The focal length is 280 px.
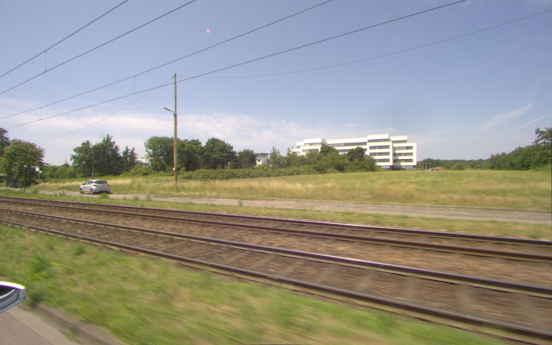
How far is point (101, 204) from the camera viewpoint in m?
17.1

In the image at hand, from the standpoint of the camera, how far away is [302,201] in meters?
18.2

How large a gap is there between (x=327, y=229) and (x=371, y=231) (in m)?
1.37

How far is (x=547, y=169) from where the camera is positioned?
56.6m

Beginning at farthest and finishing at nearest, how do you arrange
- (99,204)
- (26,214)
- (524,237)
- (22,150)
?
(22,150)
(99,204)
(26,214)
(524,237)

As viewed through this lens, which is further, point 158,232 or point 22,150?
point 22,150

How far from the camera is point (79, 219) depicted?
37.1 ft

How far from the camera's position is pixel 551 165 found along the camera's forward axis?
57.4 m

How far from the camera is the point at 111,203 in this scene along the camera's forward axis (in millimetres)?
17564

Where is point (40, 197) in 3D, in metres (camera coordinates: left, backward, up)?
(18.37, -21.97, -1.48)

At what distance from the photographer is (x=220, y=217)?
11944 mm

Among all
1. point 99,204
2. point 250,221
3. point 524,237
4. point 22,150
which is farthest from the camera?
point 22,150

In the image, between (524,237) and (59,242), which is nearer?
(59,242)

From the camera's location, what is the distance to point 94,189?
29.2 meters

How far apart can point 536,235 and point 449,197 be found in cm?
856

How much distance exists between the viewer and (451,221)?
29.8 feet

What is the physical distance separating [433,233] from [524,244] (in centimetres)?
193

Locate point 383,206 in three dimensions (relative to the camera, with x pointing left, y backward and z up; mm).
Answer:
(-5659, -14940, -1476)

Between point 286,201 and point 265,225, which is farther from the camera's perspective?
point 286,201

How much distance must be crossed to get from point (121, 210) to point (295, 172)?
61.1 meters

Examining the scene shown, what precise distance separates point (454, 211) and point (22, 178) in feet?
207

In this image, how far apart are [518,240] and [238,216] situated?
28.8 ft

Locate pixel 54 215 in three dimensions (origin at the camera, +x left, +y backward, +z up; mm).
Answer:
(9899, -12589, -1616)
